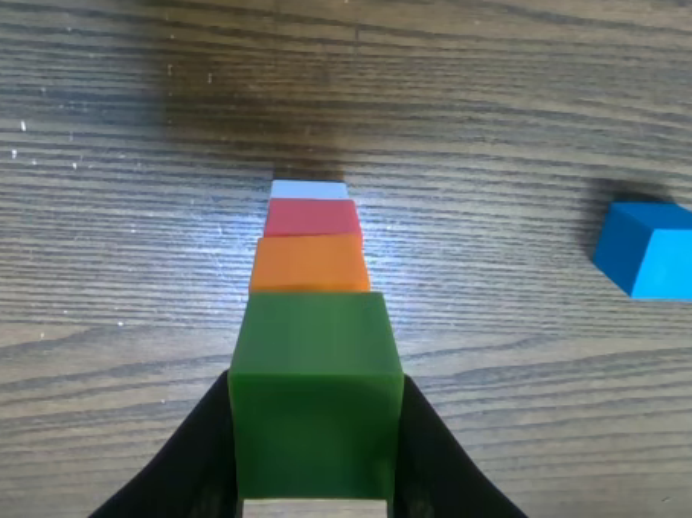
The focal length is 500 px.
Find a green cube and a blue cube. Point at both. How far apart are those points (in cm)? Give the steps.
Green cube: at (314, 375), depth ~ 7.9 cm
Blue cube: at (659, 252), depth ~ 16.1 cm
Difference in the image plane ~ 11.4 cm
Depth difference = 16.1 - 7.9 = 8.2 cm
Distance = sqrt(difference in the image plane**2 + depth difference**2) = sqrt(11.4**2 + 8.2**2) = 14.0 cm
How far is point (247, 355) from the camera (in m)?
0.083
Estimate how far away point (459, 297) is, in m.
0.197
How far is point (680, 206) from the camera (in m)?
0.179
